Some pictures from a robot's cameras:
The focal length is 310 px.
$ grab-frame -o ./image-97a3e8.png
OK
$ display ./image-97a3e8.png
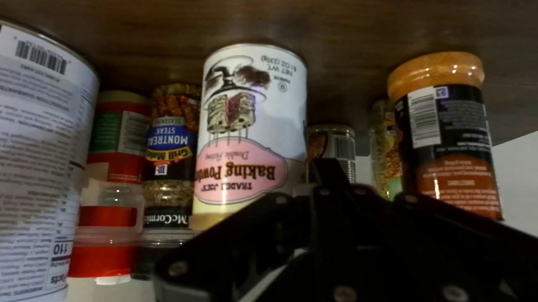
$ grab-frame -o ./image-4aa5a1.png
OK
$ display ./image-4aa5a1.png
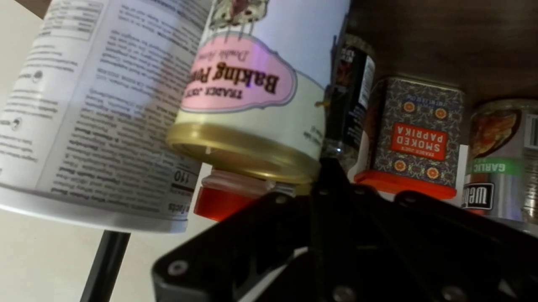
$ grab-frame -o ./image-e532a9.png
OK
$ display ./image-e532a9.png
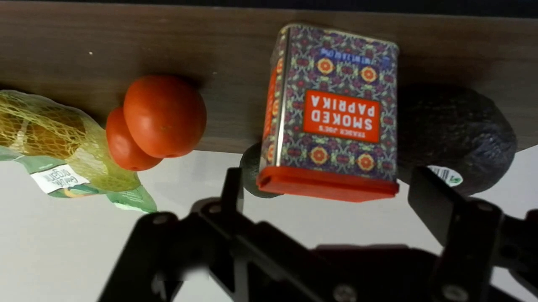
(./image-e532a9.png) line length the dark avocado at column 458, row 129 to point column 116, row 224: 55.0 centimeters
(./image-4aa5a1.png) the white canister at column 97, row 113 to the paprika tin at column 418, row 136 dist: 19.9 centimeters
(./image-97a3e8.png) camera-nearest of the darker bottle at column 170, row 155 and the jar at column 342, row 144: The darker bottle
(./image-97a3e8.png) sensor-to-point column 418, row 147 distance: 17.8 centimeters
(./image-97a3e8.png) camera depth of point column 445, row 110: 17.3 centimeters
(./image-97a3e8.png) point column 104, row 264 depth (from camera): 20.3 centimeters
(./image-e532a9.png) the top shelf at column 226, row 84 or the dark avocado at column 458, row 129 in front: The dark avocado
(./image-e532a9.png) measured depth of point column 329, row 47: 15.4 centimeters
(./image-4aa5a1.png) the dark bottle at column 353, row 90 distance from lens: 18.6 centimeters
